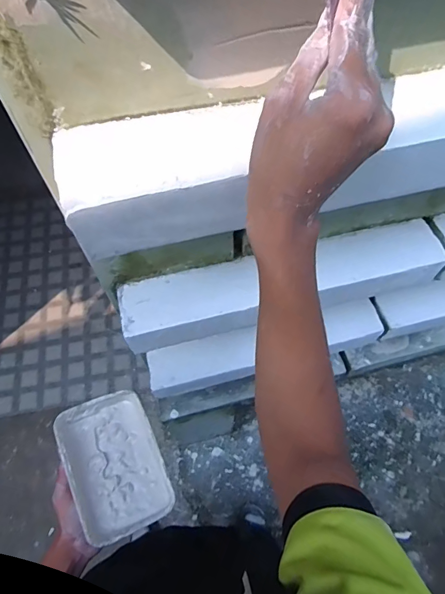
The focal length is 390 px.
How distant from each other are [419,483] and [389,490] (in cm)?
12.4

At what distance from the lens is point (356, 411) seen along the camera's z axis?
158.8cm

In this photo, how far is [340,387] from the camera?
1.62 metres

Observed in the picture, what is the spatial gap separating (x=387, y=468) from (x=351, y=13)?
162.5cm

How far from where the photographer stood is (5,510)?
4.592 ft

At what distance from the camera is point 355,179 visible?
1.287 feet

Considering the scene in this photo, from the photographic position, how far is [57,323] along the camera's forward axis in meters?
1.80

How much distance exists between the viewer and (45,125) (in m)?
0.36

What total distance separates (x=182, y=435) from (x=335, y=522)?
1.29 m

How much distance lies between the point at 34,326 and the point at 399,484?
165.9cm

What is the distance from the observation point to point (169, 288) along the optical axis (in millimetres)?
612

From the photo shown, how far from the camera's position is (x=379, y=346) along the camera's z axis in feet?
3.79

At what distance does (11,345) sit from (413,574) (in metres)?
1.80

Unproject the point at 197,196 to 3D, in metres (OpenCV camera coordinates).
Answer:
(-0.023, -0.092, 0.355)

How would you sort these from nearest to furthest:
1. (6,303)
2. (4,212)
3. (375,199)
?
1. (375,199)
2. (6,303)
3. (4,212)

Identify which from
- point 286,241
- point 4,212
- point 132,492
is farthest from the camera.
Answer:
point 4,212

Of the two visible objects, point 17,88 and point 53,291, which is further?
point 53,291

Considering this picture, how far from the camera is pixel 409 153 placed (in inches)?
14.82

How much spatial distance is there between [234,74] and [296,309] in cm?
22.7

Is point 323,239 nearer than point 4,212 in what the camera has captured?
Yes

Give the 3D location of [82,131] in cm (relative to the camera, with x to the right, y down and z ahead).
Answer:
(-13.1, -15.5, 36.7)

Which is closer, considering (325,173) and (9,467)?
(325,173)

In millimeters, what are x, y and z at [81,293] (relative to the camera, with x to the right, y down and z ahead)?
(-682, -19, 1884)
